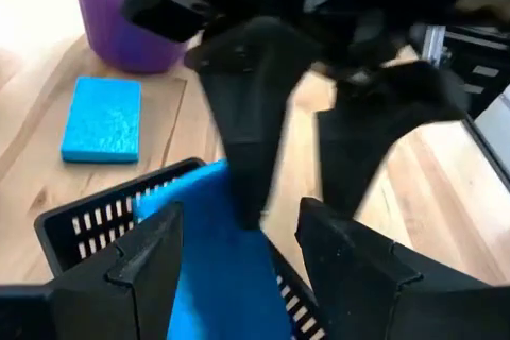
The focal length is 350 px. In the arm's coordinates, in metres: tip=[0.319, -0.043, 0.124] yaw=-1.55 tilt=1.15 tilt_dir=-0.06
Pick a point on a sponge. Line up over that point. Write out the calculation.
Sponge: pixel (220, 255)
Spot straight below the gripper: (219, 270)
Gap right in the image ≈ 0.000 m
Gap up in the image ≈ 0.005 m
Image right, in the arm's axes = (cos(yaw), sin(yaw)) = (cos(-1.55), sin(-1.55)) = (0.021, -1.000)
Image up, in the arm's axes = (-sin(yaw), cos(yaw)) = (1.000, 0.021)
Move = gap right × image right + gap up × image up = 0.000 × (0.021, -1.000) + 0.005 × (1.000, 0.021) = (0.005, 0.000) m
Goal = tip + move = (0.319, -0.043) + (0.005, 0.000) = (0.324, -0.043) m
Length of the move = √(0.005² + 0.000²) = 0.005 m
Lined up before moving (within 0.02 m)? 0.005 < 0.02, so yes
